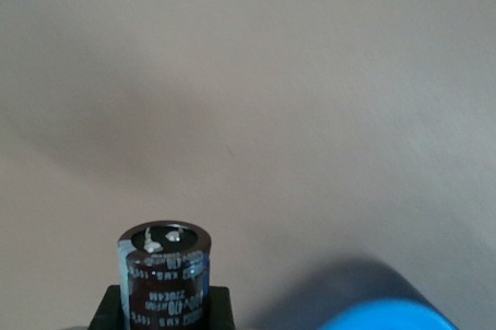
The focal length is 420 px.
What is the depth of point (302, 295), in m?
0.260
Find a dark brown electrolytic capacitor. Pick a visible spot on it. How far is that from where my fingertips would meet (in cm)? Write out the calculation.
Where the fingertips would meet: at (167, 325), depth ~ 16.4 cm
Dark brown electrolytic capacitor: at (165, 292), depth ~ 12.7 cm
Ahead = object depth - fingertip depth = 12.7 - 16.4 = -3.7 cm
Right of the fingertips ~ 0.2 cm
Down from the fingertips ~ -2.4 cm
Total distance = sqrt(ahead**2 + right**2 + down**2) = sqrt((-3.7)**2 + 0.2**2 + (-2.4)**2) = 4.4 cm
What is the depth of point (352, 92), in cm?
21.7
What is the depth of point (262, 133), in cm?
23.0
